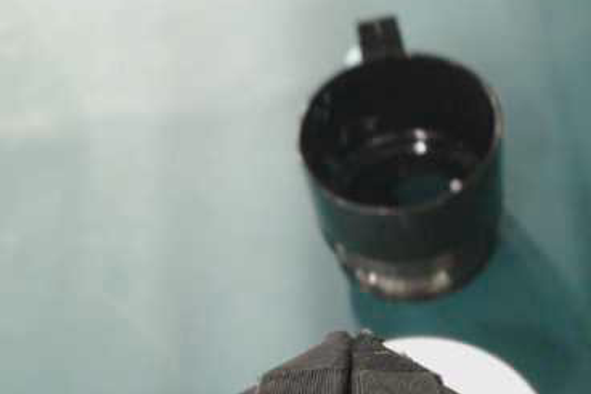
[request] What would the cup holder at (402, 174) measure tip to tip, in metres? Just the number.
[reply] 0.105
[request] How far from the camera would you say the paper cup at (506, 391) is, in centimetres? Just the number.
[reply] 30.1
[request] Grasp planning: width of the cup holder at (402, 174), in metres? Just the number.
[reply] 0.070
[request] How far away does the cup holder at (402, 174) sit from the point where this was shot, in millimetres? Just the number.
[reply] 417
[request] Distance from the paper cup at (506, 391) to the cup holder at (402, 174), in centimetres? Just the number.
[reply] 14.4
